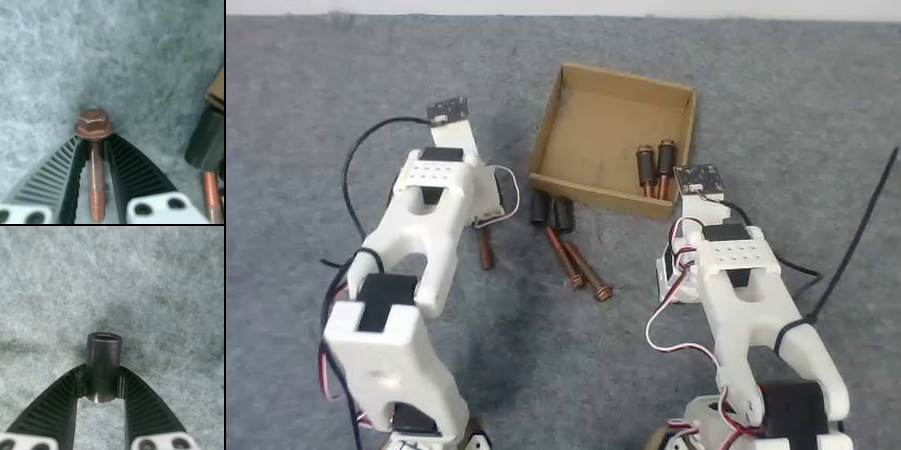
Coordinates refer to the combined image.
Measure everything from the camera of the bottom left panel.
### In this picture, how far from the camera is the surface at (27, 369) (inches)? A rough figure will do. Leave out the unit.
5

### Kindly provide the distance between the surface at (142, 332) and the dark sleeve located at (103, 359). (Unit: inches) A rough figure will do. Leave out the unit.
1

### Give me the depth of the dark sleeve located at (103, 359). (Unit: inches) A rough figure will do. Leave out the unit.
4

### I need to know: is the surface at (110, 363) over 10 inches from the camera? (Y/N)
N

### The surface at (187, 398) is how far from the surface at (110, 297) (inches)? A rough figure will do. Leave out the unit.
3

